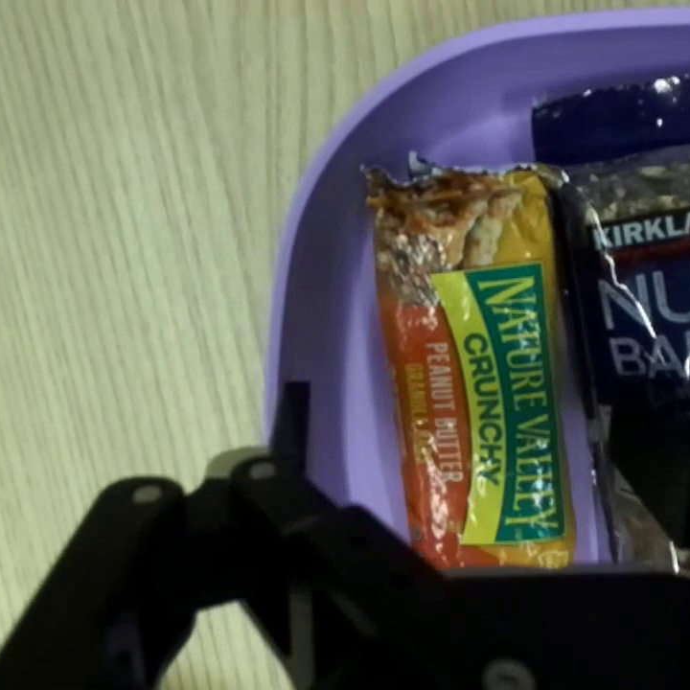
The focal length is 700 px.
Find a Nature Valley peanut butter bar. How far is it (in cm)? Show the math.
Position in the image: (466, 269)
Edge pixels: (391, 375), (563, 358)
Apparent size = sqrt((563 - 391)**2 + (375 - 358)**2) = 173 px
Actual size ~ 3.8 cm
Depth = focal length * actual size / apparent size = 700 * 3.8 / 173 = 15.4 cm
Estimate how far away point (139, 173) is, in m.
0.205
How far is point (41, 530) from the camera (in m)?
0.232
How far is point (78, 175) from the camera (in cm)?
20.9
